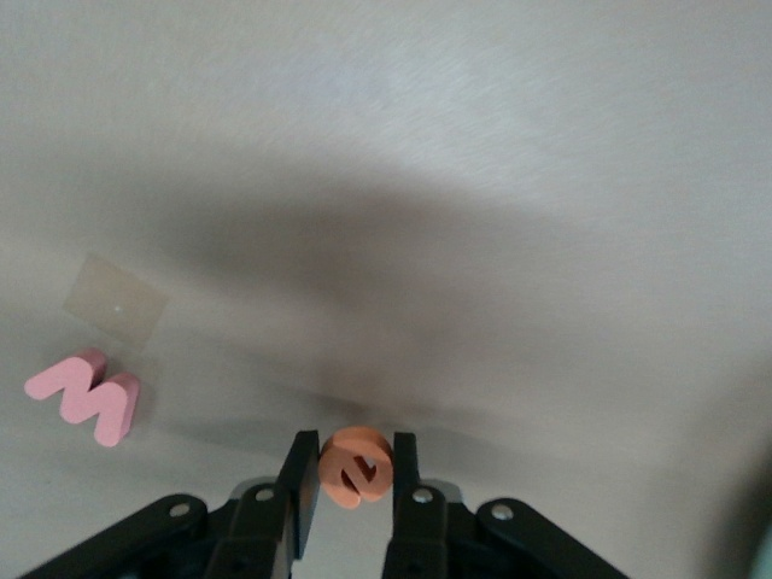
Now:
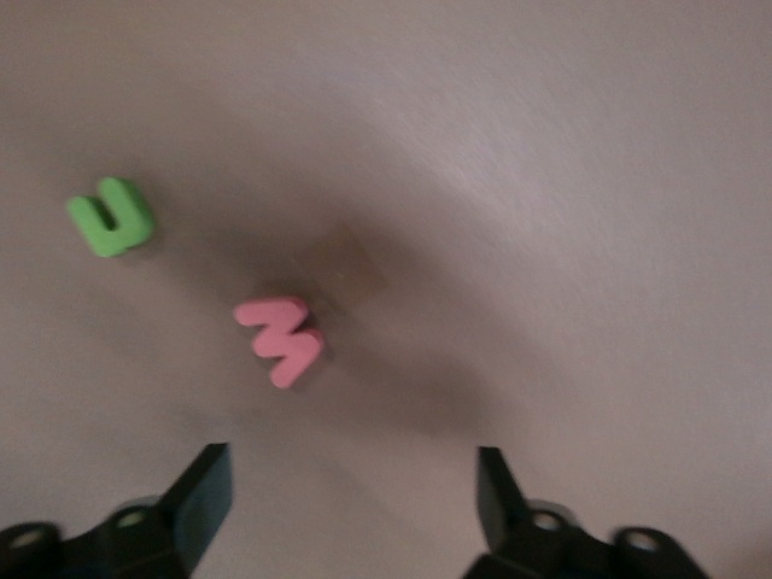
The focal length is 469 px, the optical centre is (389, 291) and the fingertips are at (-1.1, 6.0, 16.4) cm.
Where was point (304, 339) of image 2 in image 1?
[108, 389]
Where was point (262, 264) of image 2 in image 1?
[37, 329]
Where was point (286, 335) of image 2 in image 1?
[88, 393]
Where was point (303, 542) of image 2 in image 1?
out of view
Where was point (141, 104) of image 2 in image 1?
out of view
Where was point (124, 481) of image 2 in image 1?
out of view
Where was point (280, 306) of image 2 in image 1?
[68, 366]
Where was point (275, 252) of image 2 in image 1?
[42, 312]
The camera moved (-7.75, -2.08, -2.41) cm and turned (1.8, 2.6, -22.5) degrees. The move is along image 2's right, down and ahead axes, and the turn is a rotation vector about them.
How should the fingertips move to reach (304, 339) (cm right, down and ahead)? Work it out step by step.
In image 1: (108, 389)
Lens distortion: small
Without the rotation = (108, 389) rotated by (-1.8, -2.6, 22.5) degrees = (58, 284)
Parallax in x = 58 - 304 = -246 px
Pixels from centre = 58 - 389 = -331 px
Depth = (focal length * move right - pixels from centre * move ahead) / parallax = (469 * (-7.75) - (-331) * (-2.41)) / (-246) = (-3634.75 - 797.71) / (-246) = -4432.46 / (-246) = 18.0 cm
Right of the camera = (x - centre x) * depth / focal length = (304 - 389) * 18.0 / 469 = -3.3 cm
Down from the camera = (y - centre y) * depth / focal length = (339 - 291) * 18.0 / 469 = 1.8 cm
From the fingertips = (right, down, depth) - fingertips = (-3.3, 1.8, 18.0) - (-1.1, 6.0, 16.4) = (-2.2, -4.2, 1.6) cm
Between the fingers? no
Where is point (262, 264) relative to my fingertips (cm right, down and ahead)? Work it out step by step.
In image 1: (37, 329)
Lens distortion: small
Without the rotation = (37, 329) rotated by (-1.8, -2.6, 22.5) degrees = (14, 198)
Parallax in x = 14 - 262 = -248 px
Pixels from centre = 14 - 389 = -375 px
Depth = (focal length * move right - pixels from centre * move ahead) / parallax = (469 * (-7.75) - (-375) * (-2.41)) / (-248) = (-3634.75 - 903.75) / (-248) = -4538.5 / (-248) = 18.3 cm
Right of the camera = (x - centre x) * depth / focal length = (262 - 389) * 18.3 / 469 = -5.0 cm
Down from the camera = (y - centre y) * depth / focal length = (264 - 291) * 18.3 / 469 = -1.1 cm
From the fingertips = (right, down, depth) - fingertips = (-5.0, -1.1, 18.3) - (-1.1, 6.0, 16.4) = (-3.9, -7.1, 1.9) cm
Between the fingers? no
